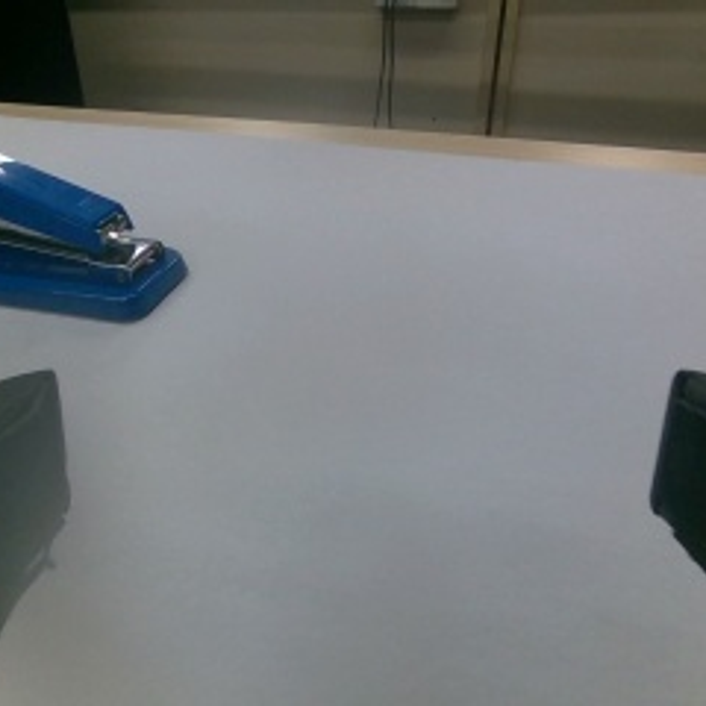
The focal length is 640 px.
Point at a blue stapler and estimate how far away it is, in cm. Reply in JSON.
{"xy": [27, 242], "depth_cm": 27.8}
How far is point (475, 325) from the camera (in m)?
0.249
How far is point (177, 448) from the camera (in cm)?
20.4
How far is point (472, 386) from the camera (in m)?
0.220
